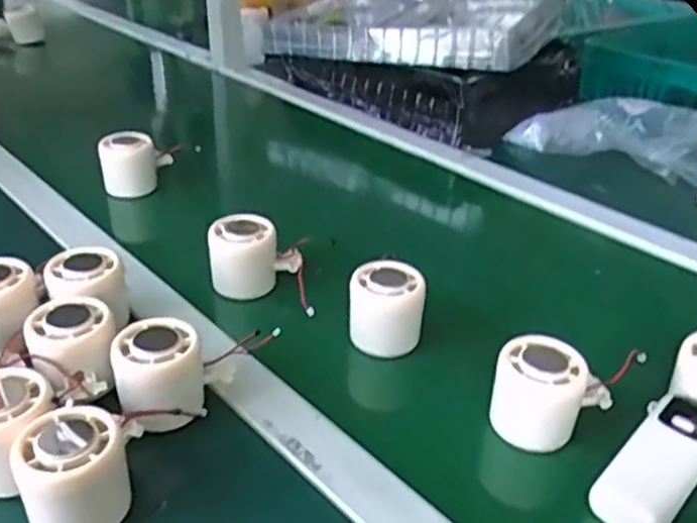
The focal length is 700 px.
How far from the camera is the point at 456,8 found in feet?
3.737

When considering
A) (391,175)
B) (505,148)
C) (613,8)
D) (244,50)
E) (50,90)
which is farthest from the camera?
(613,8)

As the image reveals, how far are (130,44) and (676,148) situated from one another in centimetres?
109.8

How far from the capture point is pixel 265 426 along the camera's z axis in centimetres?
46.4

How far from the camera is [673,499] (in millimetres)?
406

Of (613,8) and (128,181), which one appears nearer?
(128,181)

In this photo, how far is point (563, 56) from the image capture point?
3.330 ft

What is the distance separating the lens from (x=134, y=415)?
1.419 ft

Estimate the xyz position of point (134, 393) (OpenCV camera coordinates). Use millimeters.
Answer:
(-131, 81, 431)

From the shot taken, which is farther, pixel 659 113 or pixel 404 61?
pixel 404 61

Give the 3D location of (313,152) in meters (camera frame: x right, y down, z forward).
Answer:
(-0.057, -0.174, 1.131)

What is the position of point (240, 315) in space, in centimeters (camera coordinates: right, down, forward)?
(-9.3, 4.6, 60.3)

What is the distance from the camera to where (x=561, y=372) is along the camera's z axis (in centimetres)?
44.7

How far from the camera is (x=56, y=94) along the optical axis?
1.432 metres

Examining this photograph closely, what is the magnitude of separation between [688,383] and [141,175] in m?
0.569

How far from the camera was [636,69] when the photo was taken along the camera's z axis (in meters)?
1.150

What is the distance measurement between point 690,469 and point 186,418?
313 millimetres

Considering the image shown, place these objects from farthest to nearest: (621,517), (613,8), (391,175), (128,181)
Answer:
1. (613,8)
2. (391,175)
3. (128,181)
4. (621,517)

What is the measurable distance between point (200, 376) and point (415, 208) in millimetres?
607

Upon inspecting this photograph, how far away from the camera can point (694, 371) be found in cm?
46.6

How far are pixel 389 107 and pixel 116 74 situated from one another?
75.3cm

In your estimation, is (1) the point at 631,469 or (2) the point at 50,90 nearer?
(1) the point at 631,469

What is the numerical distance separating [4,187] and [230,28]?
60.1 centimetres
